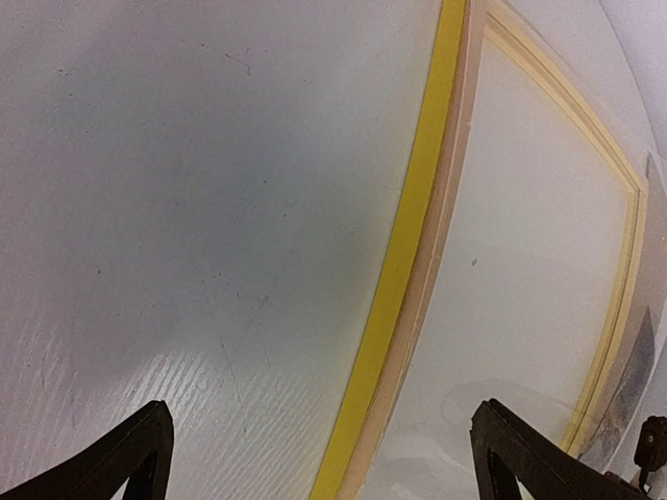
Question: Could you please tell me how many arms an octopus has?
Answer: An octopus has eight arms.

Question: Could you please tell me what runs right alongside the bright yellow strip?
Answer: A pinkish-tan strip

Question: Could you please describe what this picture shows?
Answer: It shows a close view of a scuffed, pale grey surface with a yellow strip and a tan strip running along it, a pale panel with a cream border to the right, and dark gripper fingers at the bottom.

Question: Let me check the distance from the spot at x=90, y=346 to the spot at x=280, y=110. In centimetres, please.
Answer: 11.7 cm

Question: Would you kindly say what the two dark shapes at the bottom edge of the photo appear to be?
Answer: They appear to be the fingers of the gripper.

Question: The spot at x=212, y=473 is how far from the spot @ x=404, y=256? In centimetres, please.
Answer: 13.5 cm

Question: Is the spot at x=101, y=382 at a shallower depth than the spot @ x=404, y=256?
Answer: yep

